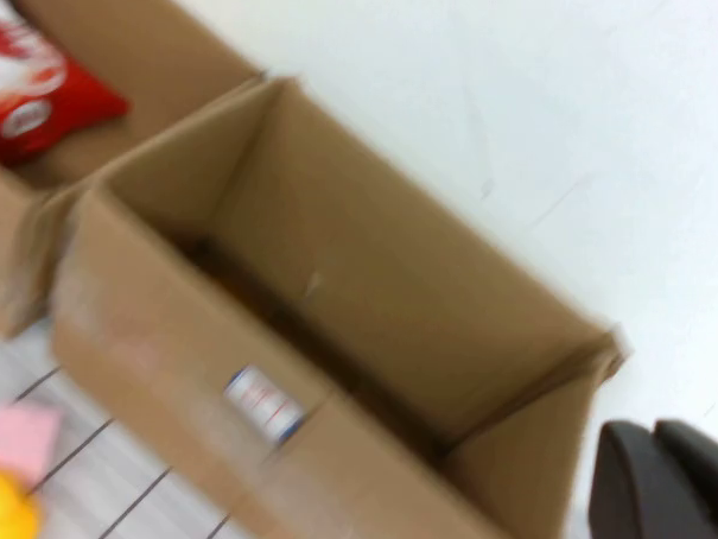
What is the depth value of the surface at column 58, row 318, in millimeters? 415
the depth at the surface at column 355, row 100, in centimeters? 51.4
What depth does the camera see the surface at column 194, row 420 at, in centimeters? 39.9
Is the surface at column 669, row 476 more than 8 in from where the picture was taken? no
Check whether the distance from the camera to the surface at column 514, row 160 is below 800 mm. yes
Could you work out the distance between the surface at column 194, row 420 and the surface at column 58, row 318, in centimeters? 9.9
